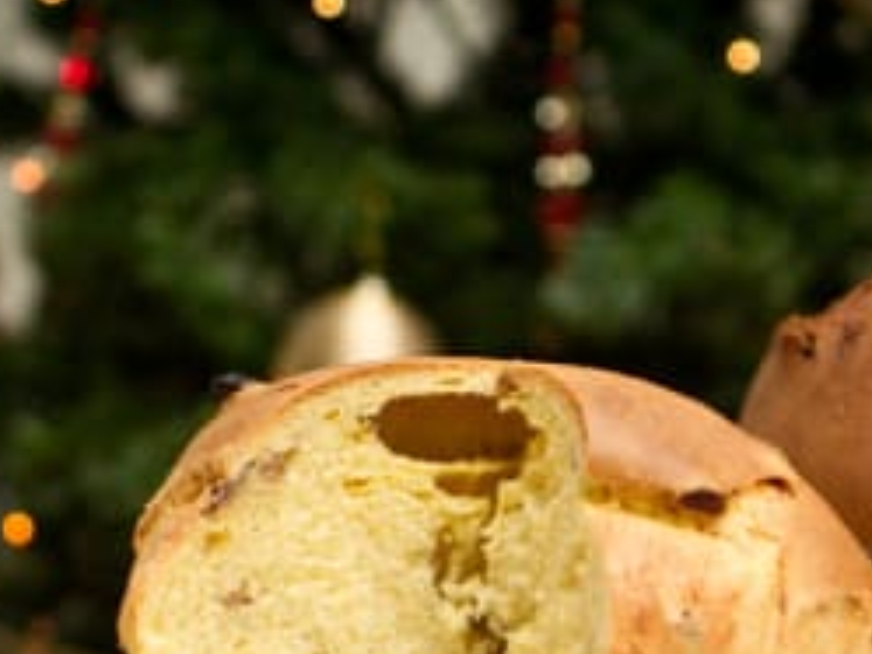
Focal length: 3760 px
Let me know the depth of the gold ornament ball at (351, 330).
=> ~150.4 centimetres
